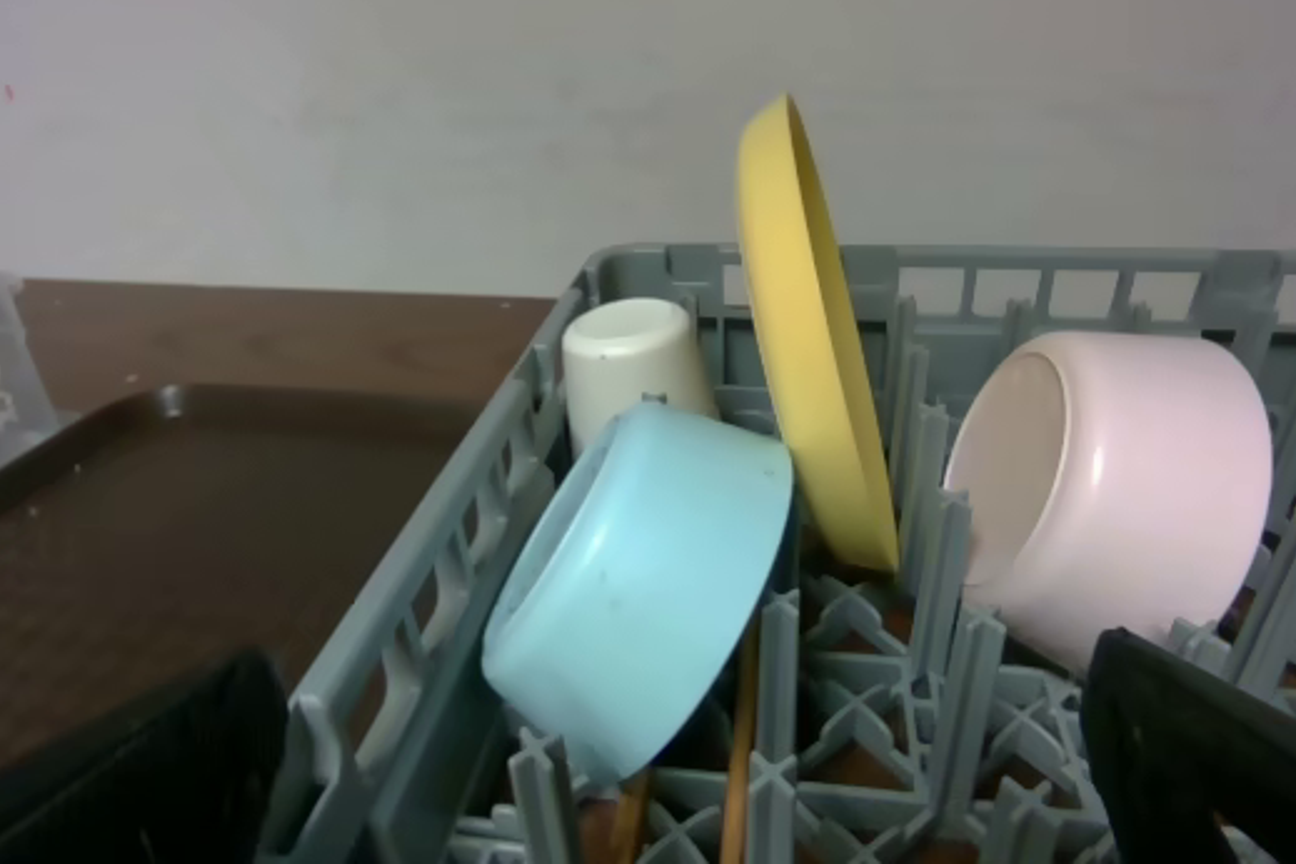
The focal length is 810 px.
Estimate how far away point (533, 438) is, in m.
0.330
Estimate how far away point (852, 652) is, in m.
0.312
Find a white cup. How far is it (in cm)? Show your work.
Position in the image: (633, 355)
Edges: (564, 386), (697, 349)
Apparent span = sqrt((697 - 564)**2 + (386 - 349)**2) = 138 px
True span ~ 5.8 cm
Depth = focal length * true span / apparent span = 810 * 5.8 / 138 = 34.0 cm
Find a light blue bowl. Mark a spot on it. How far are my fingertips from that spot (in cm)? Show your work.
Where the fingertips would meet: pixel (665, 708), depth ~ 9.5 cm
Light blue bowl: pixel (638, 578), depth ~ 20.4 cm
Ahead = object depth - fingertip depth = 20.4 - 9.5 = 10.9 cm
Right of the fingertips ~ -0.7 cm
Down from the fingertips ~ 0.7 cm
Total distance = sqrt(ahead**2 + right**2 + down**2) = sqrt(10.9**2 + (-0.7)**2 + 0.7**2) = 10.9 cm
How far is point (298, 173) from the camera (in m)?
0.648
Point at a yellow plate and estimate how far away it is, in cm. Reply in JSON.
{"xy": [815, 373], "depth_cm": 23.5}
